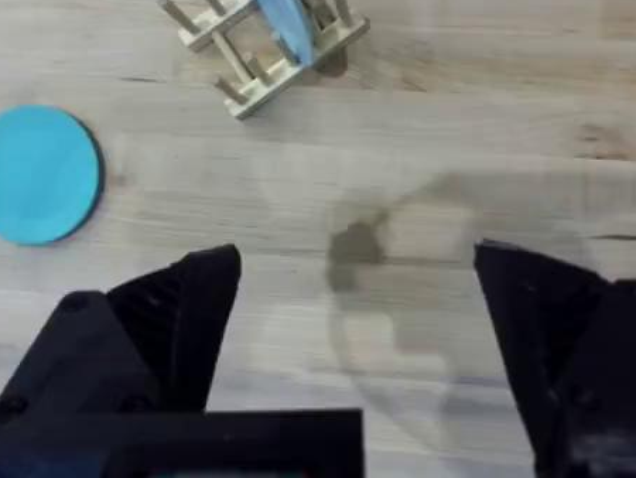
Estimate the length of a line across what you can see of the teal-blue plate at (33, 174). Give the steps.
Physical size ≈ 11.6 cm
Edges: (36, 105), (36, 245)
Size in pixels = 245 - 105 = 140 px
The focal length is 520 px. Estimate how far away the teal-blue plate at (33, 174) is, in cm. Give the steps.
Distance from the camera = focal length · physical size / size in pixels = 520 · 11.6 / 140 = 43.1 cm
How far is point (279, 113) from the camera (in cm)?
41.6
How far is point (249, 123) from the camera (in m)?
0.418
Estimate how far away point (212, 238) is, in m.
0.420
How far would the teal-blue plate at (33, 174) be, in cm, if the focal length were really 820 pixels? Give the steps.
Distance from the camera = focal length · physical size / size in pixels = 820 · 11.6 / 140 = 67.9 cm
